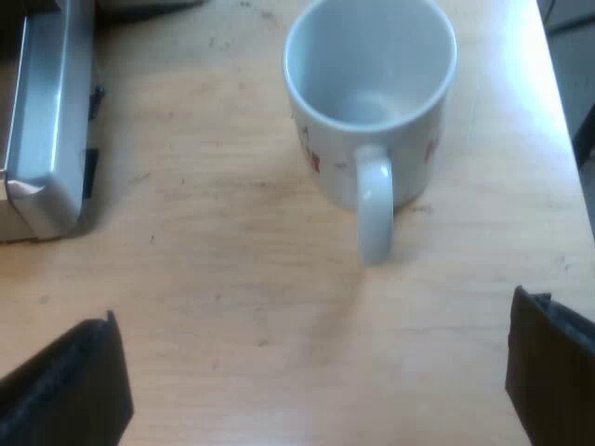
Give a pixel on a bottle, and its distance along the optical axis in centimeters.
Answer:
I'd need a view that shows the bottle, and this one doesn't.
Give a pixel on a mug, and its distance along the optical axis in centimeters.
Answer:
[369, 94], 34 centimeters
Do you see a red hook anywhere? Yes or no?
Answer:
no
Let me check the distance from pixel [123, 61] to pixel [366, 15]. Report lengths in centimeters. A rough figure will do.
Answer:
20 centimeters
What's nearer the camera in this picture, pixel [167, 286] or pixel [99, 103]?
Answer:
pixel [167, 286]
